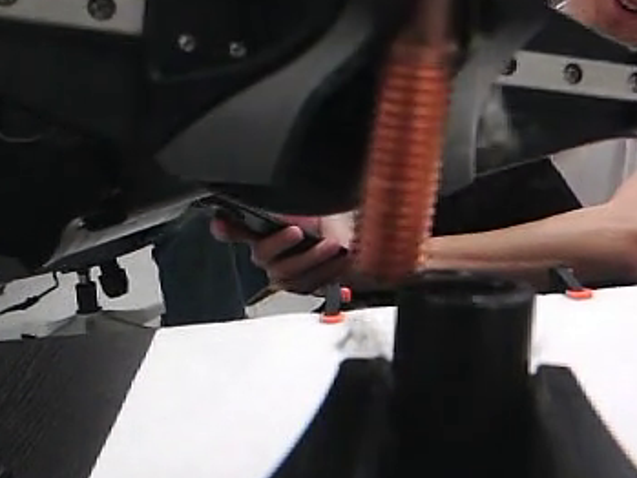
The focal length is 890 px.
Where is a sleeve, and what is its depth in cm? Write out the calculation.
Position in the image: (446, 418)
Endpoints: (393, 415), (527, 429)
Apparent size = √((527 - 393)² + (429 - 415)²) = 135 px
True size ≈ 1.5 cm
Depth = focal length × true size / apparent size = 890 × 1.5 / 135 = 9.9 cm
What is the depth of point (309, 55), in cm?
12.1
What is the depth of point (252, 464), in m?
0.49
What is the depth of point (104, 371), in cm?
61.2
